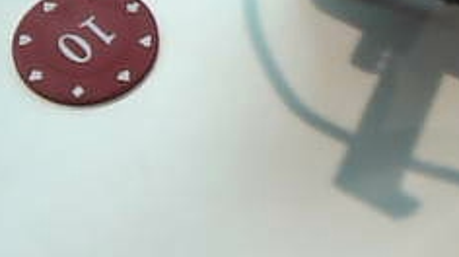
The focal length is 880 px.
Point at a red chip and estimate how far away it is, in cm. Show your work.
Location: (86, 43)
Opposite edges: (12, 44), (158, 44)
Apparent size = 158 - 12 = 146 px
True size: about 3.9 cm
Depth = focal length * true size / apparent size = 880 * 3.9 / 146 = 23.5 cm
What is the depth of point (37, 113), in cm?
22.7
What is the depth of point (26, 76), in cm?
23.1
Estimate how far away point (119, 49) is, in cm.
23.6
